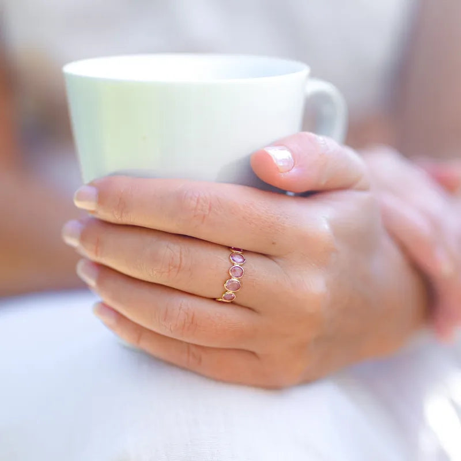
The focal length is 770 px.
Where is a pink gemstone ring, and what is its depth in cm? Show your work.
Location: (234, 275)
Opposite edges: (227, 302), (240, 248)
Span in the image = √((240 - 227)² + (302 - 248)²) = 56 px
Actual span ≈ 2.0 cm
Depth = focal length · actual span / span in the image = 770 · 2.0 / 56 = 27.5 cm
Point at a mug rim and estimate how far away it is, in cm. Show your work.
Location: (280, 61)
Opposite edges: (62, 68), (309, 67)
Span in the image = √((309 - 62)² + (68 - 67)²) = 247 px
Actual span ≈ 9.3 cm
Depth = focal length · actual span / span in the image = 770 · 9.3 / 247 = 29.0 cm
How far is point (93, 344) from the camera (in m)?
0.32
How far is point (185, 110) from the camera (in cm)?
25.1
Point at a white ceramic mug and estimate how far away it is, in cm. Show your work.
Location: (190, 112)
Opposite edges: (72, 118), (344, 105)
Span in the image = √((344 - 72)² + (118 - 105)²) = 272 px
Actual span ≈ 9.4 cm
Depth = focal length · actual span / span in the image = 770 · 9.4 / 272 = 26.6 cm
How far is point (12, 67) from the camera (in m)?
0.41
